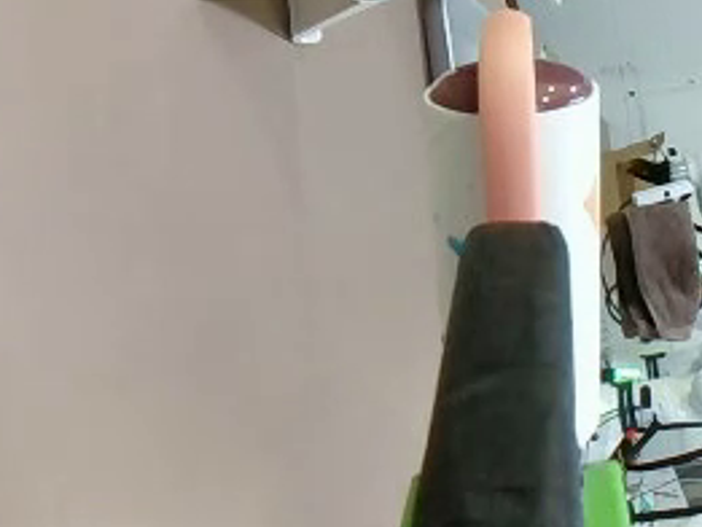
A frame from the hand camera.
- Tell me the distance between the spot at pixel 318,14 and the spot at pixel 20,439.
(1) 14.0 inches
(2) 9.3 inches
- 1
- Looking at this photo, what's the depth of the spot at pixel 638,299?
(1) 40.6 inches
(2) 23.4 inches
- 1
- Which would the camera see as farther away: the spot at pixel 20,439 or the spot at pixel 372,57?
(1) the spot at pixel 372,57
(2) the spot at pixel 20,439
- 1
- What's the 3D distance the spot at pixel 57,232 to the spot at pixel 103,25?
(1) 15.9 inches
(2) 4.1 inches
(3) 8.1 inches
- 2
- camera to the spot at pixel 103,25 distance pls
(1) 9.0 inches
(2) 16.9 inches
(3) 31.8 inches
- 2
- I need to know which of the spot at pixel 318,14 and the spot at pixel 84,28 is farther from the camera.
(1) the spot at pixel 318,14
(2) the spot at pixel 84,28
- 1
- Estimate the camera's range to the spot at pixel 57,232.
(1) 7.6 inches
(2) 15.3 inches
- 2
